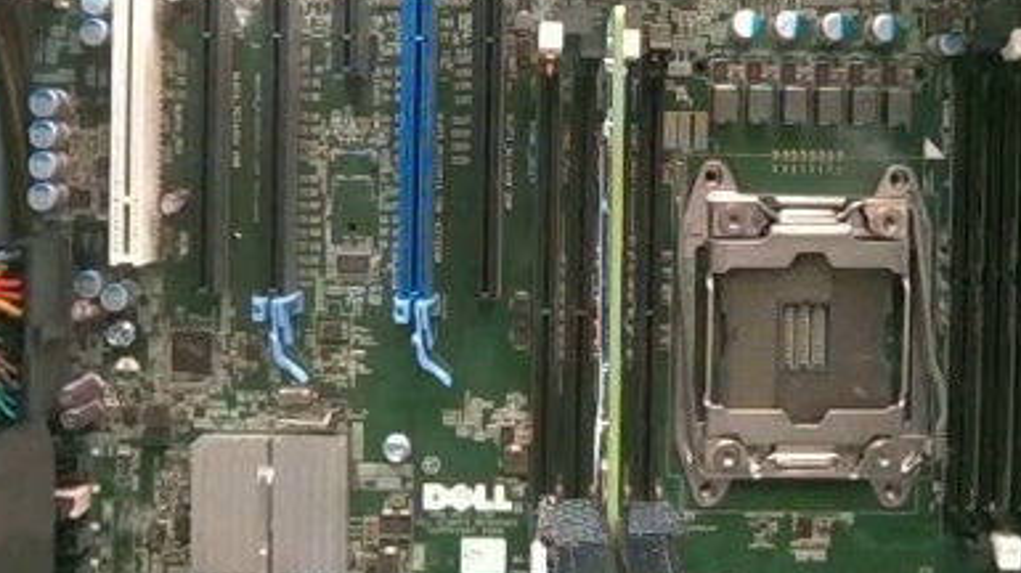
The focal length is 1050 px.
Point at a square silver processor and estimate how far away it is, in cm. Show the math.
Position in the image: (269, 497)
Opposite edges: (192, 509), (348, 509)
Size in the image = 348 - 192 = 156 px
Physical size ≈ 4.6 cm
Distance from the camera = focal length * physical size / size in the image = 1050 * 4.6 / 156 = 31.0 cm
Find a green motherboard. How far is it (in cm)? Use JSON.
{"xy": [804, 11], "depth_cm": 31.8}
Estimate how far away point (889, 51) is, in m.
0.318
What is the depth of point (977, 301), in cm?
31.8
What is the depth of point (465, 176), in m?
0.316
